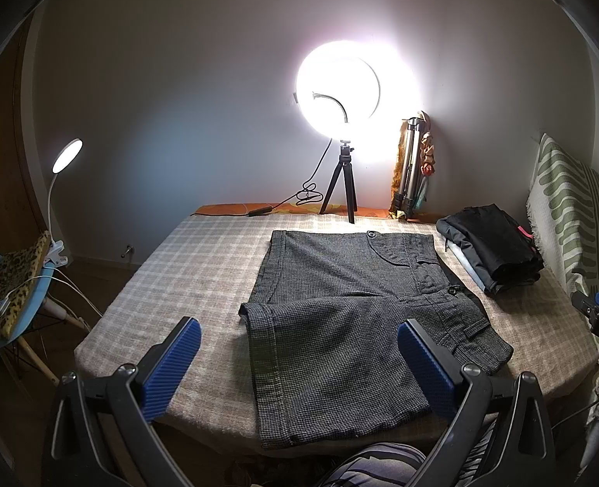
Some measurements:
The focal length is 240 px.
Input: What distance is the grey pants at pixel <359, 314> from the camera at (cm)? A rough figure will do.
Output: 34 centimeters from the camera.
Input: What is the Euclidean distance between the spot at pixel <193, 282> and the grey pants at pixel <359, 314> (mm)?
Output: Close to 318 millimeters.
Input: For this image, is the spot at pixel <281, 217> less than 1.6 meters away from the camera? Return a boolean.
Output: True
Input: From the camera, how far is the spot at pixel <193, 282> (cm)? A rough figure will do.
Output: Maybe 43 centimeters.
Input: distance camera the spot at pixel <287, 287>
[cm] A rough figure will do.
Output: 42 centimeters or so.
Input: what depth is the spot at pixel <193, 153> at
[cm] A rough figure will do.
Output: Estimated at 67 centimeters.
